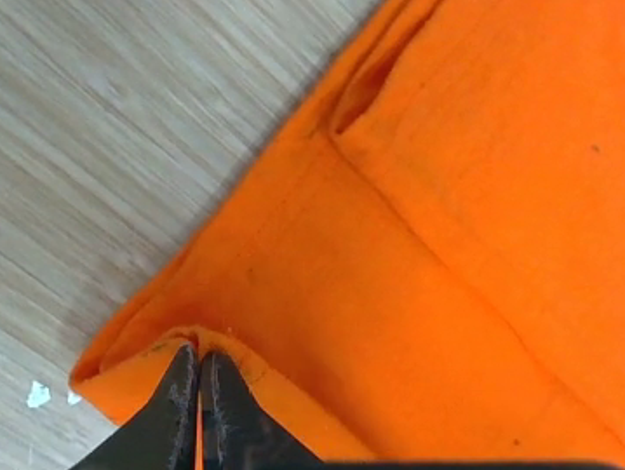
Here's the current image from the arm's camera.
Prompt: Given 420 millimetres, is the surface at x=302, y=432 nearer the camera than that?
Response: yep

Prompt: At what distance from the camera does the surface at x=284, y=53 appear? No need to be exact. Don't use digits.
Response: one hundred eighty-nine millimetres

Prompt: Work out how far the surface at x=530, y=202 is from the camera's viewpoint. No need to be exact. Don't use digits.
Response: two hundred twenty-two millimetres

